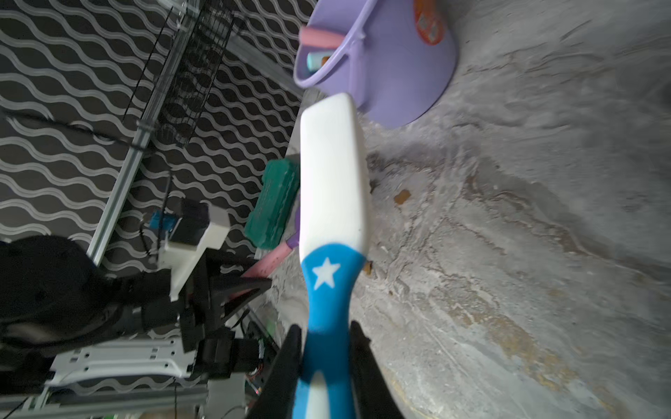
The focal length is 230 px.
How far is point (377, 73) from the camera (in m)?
0.292
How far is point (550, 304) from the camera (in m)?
0.199
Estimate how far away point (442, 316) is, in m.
0.264
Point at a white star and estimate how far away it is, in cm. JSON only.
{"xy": [325, 271], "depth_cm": 9.4}
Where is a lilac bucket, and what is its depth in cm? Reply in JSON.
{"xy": [388, 66], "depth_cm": 29.1}
